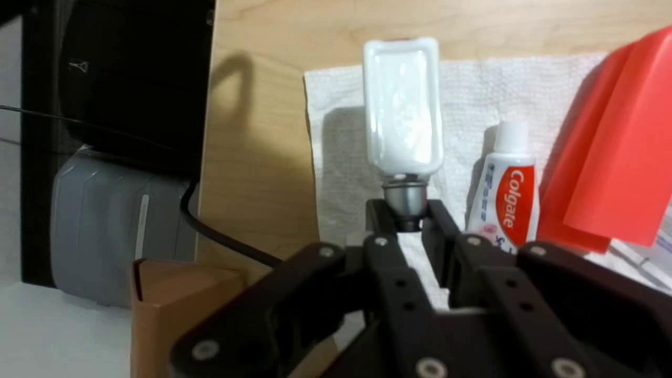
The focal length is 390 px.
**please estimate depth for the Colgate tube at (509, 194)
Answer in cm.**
Approx. 21.3 cm

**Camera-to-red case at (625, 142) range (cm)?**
Approx. 18.3 cm

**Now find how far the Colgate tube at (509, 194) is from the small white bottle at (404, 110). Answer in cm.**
Approx. 9.5 cm

